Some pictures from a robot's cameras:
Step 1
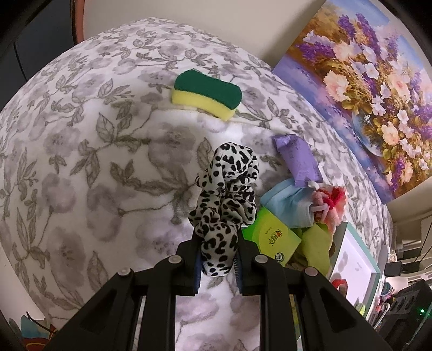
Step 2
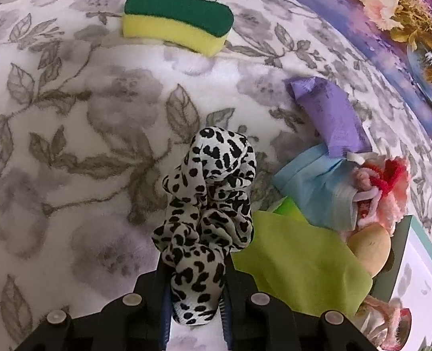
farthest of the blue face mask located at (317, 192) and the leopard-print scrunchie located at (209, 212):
blue face mask
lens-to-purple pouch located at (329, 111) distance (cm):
19
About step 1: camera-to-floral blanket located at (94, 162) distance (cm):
16
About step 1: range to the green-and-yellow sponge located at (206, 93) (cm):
20
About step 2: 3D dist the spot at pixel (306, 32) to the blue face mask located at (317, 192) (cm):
25
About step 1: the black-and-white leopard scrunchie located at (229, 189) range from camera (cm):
12
